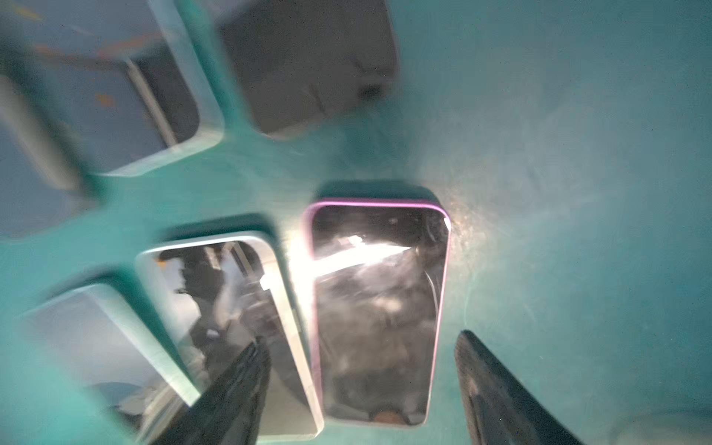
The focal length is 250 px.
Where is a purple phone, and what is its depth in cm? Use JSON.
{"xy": [379, 244], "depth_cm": 13.4}
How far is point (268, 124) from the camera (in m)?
0.118
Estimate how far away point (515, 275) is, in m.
0.136
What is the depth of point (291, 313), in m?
0.153
